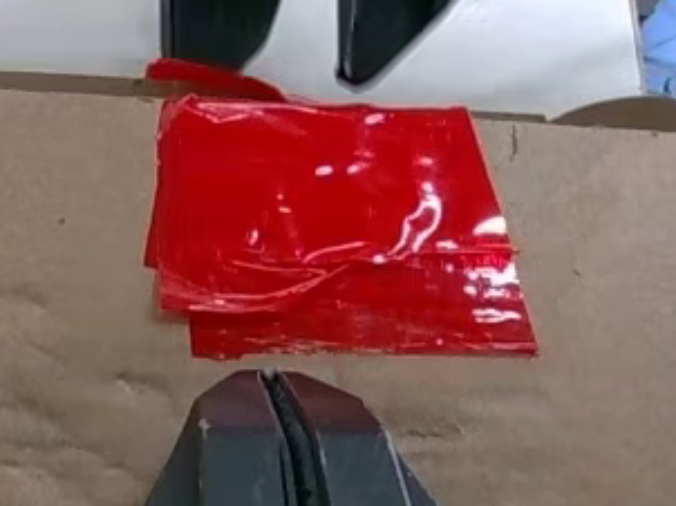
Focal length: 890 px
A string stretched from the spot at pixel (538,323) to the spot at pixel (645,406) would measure 2 centimeters.
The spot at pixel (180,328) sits 11 centimeters from the camera.
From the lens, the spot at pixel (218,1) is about 16 centimeters away.
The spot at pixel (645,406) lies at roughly 12 centimeters from the camera.
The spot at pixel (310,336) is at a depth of 12 centimeters.
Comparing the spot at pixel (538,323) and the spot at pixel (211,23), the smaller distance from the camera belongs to the spot at pixel (538,323).
